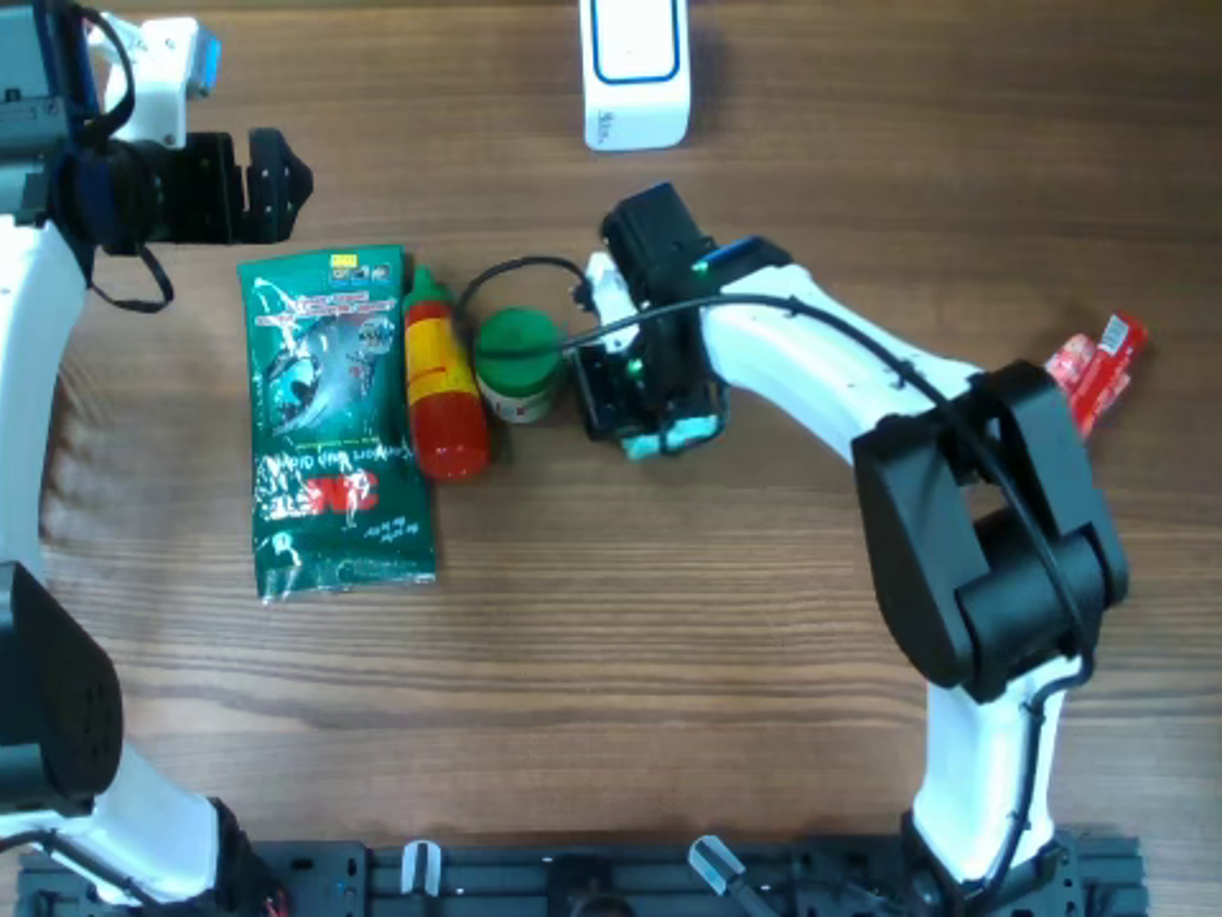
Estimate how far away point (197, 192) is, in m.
0.702
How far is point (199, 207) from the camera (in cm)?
70.4
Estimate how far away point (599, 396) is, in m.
0.837
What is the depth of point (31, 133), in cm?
58.9
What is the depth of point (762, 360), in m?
0.625
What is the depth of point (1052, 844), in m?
0.673
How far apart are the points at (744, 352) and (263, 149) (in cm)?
31.6
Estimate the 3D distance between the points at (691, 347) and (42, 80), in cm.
38.2
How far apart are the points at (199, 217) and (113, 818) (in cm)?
35.2
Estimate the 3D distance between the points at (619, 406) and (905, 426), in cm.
35.0
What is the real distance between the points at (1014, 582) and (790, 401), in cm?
15.5
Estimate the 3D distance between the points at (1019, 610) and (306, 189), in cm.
50.9
